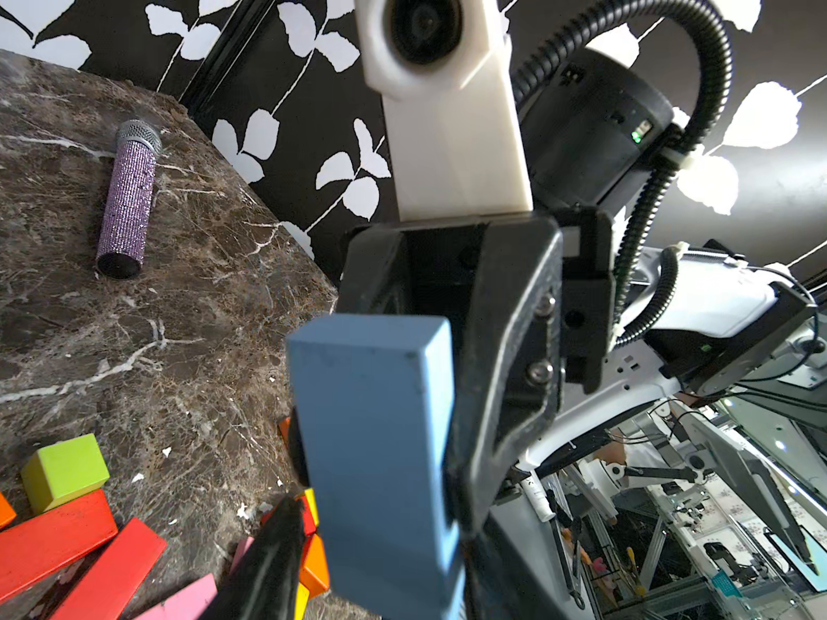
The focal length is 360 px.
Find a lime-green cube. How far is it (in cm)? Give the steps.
Position in the image: (64, 472)
Opposite edges: (52, 444), (73, 499)
Size in the image = sqrt((73 - 52)**2 + (499 - 444)**2) = 59 px
Actual size ~ 3.3 cm
Distance = focal length * actual size / size in the image = 360 * 3.3 / 59 = 20.1 cm
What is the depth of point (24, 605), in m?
0.19
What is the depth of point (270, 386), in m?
0.42
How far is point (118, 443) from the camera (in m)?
0.27
